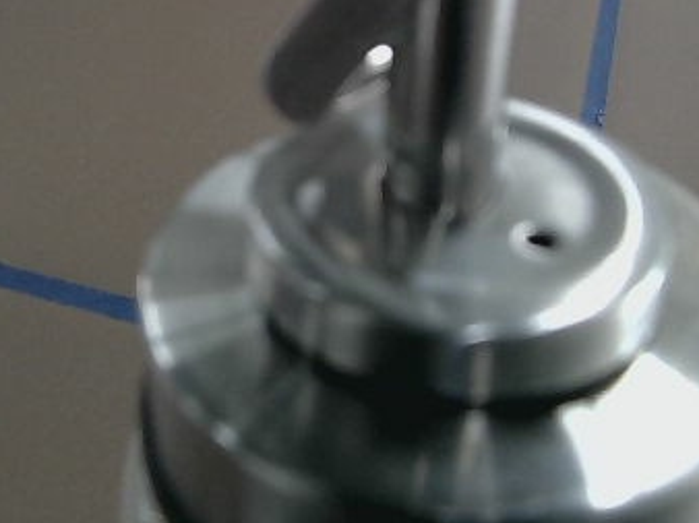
how far away is the spot at (623, 385) from the camera in this shot
Report lengths in centimeters.
Answer: 12.7cm
how far away is the spot at (209, 234) from the camera in this shot
Report lengths in centimeters.
Answer: 14.3cm
how far away is the spot at (402, 205) from the camera in this shot
Report lengths in centimeters.
Answer: 13.4cm
how far away is the spot at (329, 466) from the camera in this shot
Report lengths in centimeters.
Answer: 11.8cm
how far away is the spot at (137, 253) from the camera in this shot
Report lengths in centimeters.
Answer: 33.5cm
how far away is the spot at (420, 104) from the camera in this shot
Report lengths in centimeters.
Answer: 12.7cm
